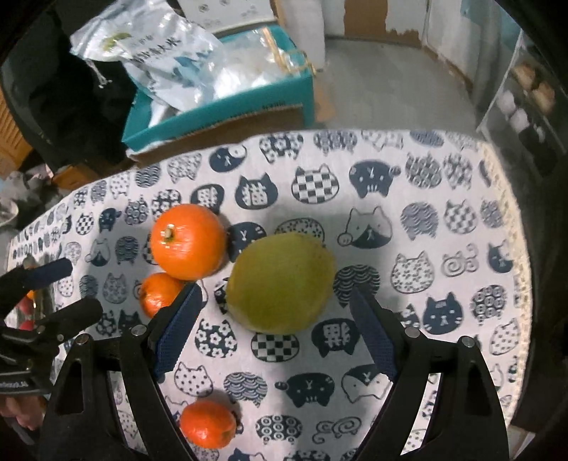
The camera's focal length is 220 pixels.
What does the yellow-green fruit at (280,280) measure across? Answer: Looks like 2.6 inches.
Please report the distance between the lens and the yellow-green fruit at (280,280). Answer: It's roughly 4.8 inches from the lens.
